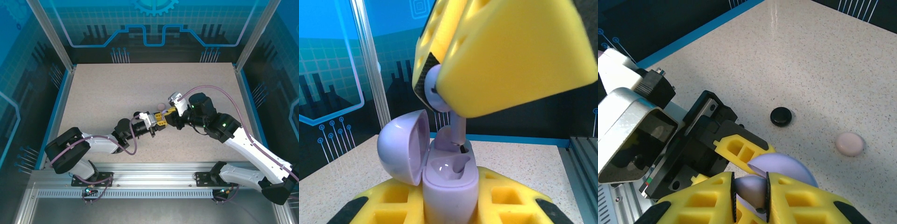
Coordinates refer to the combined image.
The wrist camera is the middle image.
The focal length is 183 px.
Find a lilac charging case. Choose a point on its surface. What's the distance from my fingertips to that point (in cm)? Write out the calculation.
Where the fingertips would meet: pixel (450, 178), depth: about 9.3 cm
Lilac charging case: pixel (450, 186), depth: about 5.6 cm
Ahead = object depth - fingertip depth = 5.6 - 9.3 = -3.7 cm
Right of the fingertips: about 0.0 cm
Down from the fingertips: about -1.1 cm
Total distance = sqrt(ahead^2 + right^2 + down^2) = sqrt((-3.7)^2 + 0.0^2 + (-1.1)^2) = 3.9 cm
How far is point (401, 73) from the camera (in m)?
0.74
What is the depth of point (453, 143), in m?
0.08
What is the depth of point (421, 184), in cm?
7.6
